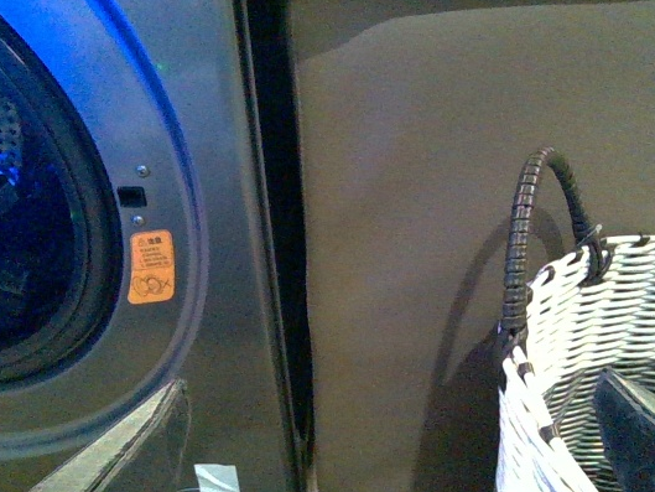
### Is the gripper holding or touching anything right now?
No, nothing appears to be held between the gripper's jaws.

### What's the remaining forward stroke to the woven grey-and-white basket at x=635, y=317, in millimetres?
approx. 248 mm

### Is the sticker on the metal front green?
No, the sticker is orange.

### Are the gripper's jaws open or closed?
The gripper is open, with its jaws spread wide apart.

